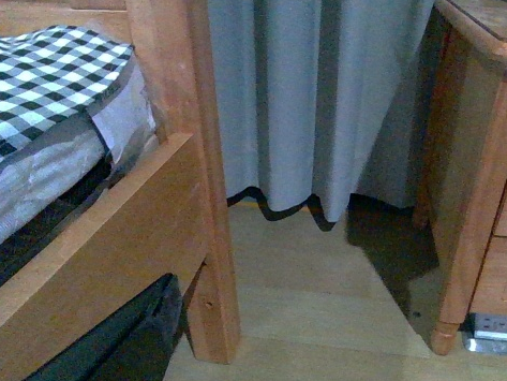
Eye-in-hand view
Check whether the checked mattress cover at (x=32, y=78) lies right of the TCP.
No.
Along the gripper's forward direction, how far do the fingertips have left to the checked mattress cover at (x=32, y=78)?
9.7 inches.
